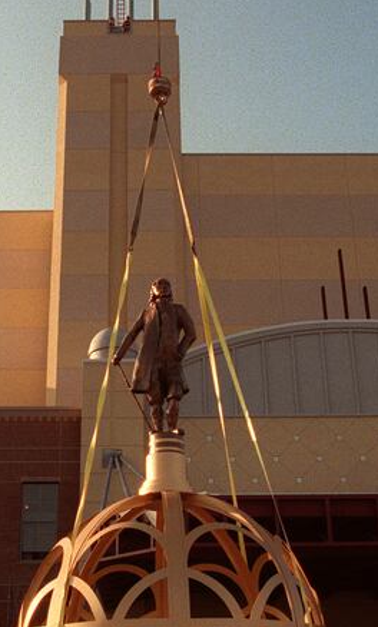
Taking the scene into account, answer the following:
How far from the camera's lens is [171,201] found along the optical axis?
4128 centimetres

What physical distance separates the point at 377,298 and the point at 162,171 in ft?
39.0

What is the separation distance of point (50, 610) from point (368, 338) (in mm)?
24842

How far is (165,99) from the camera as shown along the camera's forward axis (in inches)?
319

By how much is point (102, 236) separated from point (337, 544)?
71.4 feet

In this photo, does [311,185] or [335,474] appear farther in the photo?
[311,185]

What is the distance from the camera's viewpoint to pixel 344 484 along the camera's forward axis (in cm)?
2555

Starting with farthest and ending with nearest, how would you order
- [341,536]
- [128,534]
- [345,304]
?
[345,304] > [341,536] > [128,534]

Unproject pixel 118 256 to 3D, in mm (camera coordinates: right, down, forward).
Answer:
(-3304, -2608, 40020)

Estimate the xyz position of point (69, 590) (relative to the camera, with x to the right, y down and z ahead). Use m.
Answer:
(-0.78, 1.81, 5.50)

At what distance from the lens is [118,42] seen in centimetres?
4549

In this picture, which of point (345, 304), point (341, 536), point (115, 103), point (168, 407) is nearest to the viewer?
point (168, 407)

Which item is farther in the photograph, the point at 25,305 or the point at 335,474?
the point at 25,305

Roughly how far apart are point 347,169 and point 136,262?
1221 cm

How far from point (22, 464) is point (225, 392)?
7573 mm

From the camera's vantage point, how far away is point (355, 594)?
91.7ft

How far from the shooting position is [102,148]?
139ft

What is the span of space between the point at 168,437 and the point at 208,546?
16.4 m

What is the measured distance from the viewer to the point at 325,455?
85.1 ft

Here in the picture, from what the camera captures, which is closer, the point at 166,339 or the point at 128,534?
the point at 166,339

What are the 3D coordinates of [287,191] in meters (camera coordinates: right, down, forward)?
(4.87, -6.05, 43.08)

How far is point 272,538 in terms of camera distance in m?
6.04

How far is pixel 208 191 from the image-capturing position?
42661mm
